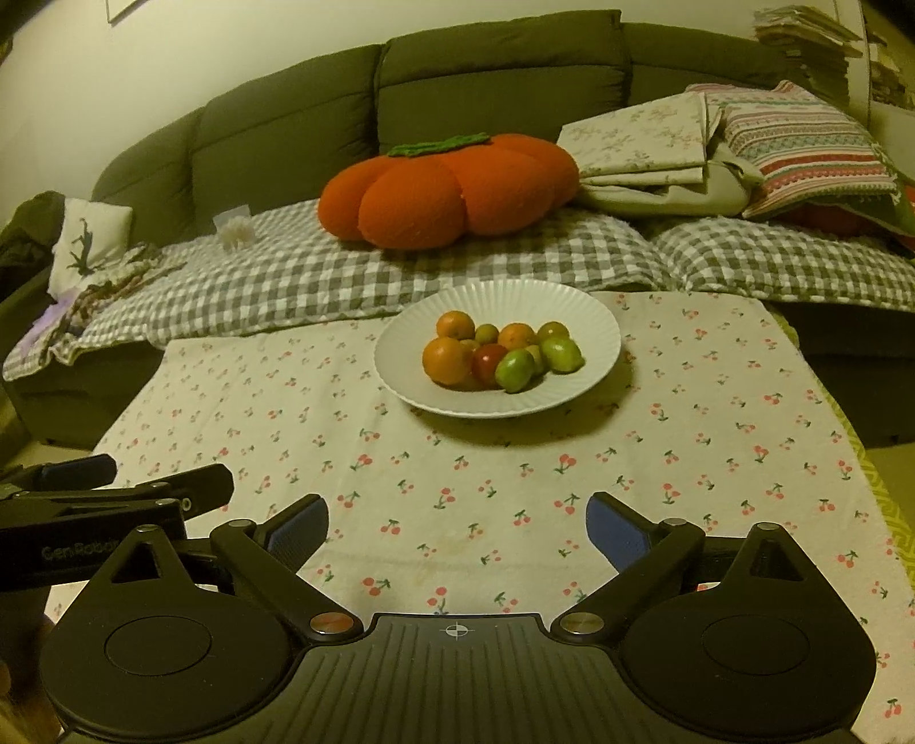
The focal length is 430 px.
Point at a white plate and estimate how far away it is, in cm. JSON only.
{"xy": [500, 303], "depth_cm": 43.5}
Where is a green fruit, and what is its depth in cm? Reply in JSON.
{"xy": [516, 368], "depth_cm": 32.6}
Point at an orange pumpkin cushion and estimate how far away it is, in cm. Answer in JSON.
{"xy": [478, 184], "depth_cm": 44.2}
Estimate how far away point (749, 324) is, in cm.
36.6
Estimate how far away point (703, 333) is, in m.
0.379
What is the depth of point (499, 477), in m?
0.294
